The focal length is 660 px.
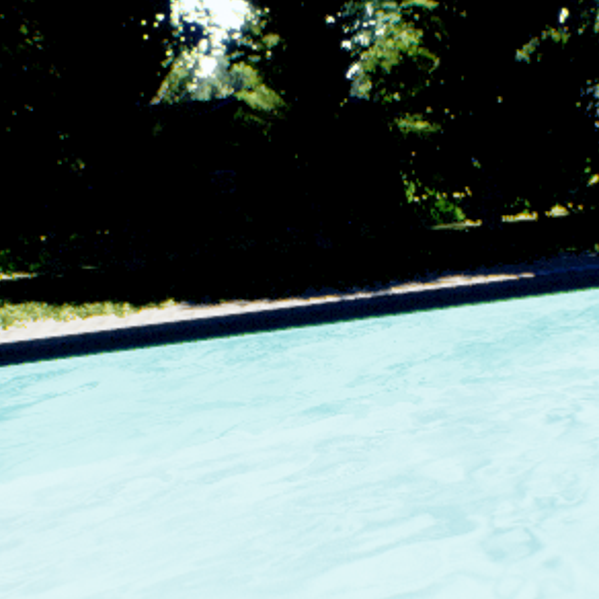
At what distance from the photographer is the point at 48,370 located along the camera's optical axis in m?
11.0

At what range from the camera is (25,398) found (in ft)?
36.0

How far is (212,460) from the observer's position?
448 inches

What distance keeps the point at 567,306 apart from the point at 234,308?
5.92 m

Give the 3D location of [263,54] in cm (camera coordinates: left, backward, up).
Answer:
(81, -1832, 604)

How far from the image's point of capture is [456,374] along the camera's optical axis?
11589mm

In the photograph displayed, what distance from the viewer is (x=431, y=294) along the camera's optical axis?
37.1 feet

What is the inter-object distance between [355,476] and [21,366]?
565 centimetres

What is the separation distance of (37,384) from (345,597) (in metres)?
6.59

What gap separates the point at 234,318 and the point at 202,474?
105 inches

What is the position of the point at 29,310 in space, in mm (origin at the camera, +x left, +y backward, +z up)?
(5275, -13620, -364)

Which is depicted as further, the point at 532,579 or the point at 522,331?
the point at 522,331

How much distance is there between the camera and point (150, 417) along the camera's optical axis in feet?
36.8

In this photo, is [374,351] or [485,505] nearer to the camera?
[485,505]

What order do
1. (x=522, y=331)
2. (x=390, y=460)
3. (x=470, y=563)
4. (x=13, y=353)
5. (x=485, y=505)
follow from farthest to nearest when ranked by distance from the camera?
(x=522, y=331), (x=13, y=353), (x=390, y=460), (x=485, y=505), (x=470, y=563)

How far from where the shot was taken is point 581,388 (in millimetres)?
11558

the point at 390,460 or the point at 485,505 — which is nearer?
the point at 485,505

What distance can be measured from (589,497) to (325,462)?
13.7 feet

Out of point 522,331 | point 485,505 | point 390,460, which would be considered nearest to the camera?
point 485,505

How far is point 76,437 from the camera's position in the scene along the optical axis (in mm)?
11152

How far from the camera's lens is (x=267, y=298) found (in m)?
12.4

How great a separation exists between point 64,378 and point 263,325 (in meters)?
3.35

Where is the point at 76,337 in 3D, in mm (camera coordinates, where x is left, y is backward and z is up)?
(3517, -10876, -708)
